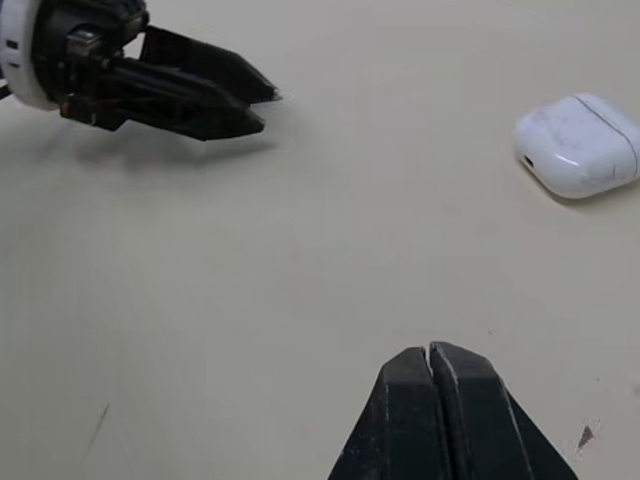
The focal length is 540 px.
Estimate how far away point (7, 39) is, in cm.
24.5
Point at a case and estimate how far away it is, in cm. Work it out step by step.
Position in the image: (584, 144)
Opposite edges: (527, 168), (636, 124)
Apparent span = √((636 - 527)² + (168 - 124)²) = 118 px
True span ≈ 4.9 cm
Distance from the camera = focal length · true span / apparent span = 540 · 4.9 / 118 = 22.4 cm
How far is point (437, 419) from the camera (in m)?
0.071
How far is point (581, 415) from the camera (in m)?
0.167
